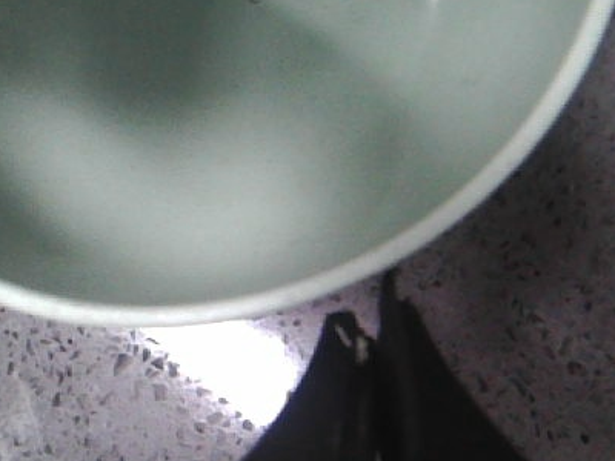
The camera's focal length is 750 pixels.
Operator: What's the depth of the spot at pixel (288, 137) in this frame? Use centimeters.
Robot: The spot at pixel (288, 137) has a depth from the camera of 15.3 centimeters.
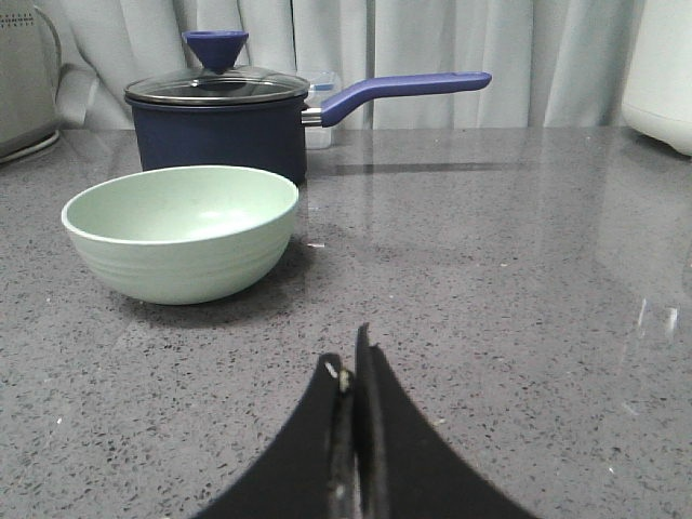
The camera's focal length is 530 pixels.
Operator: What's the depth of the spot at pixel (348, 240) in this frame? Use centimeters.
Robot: The spot at pixel (348, 240) has a depth from the camera of 38.8 centimeters.
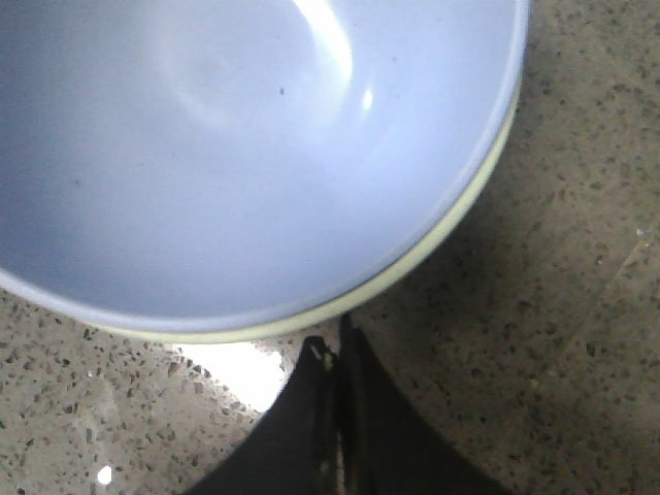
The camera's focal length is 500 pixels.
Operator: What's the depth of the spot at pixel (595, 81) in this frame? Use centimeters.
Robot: The spot at pixel (595, 81) has a depth from the camera of 15.8 centimeters.
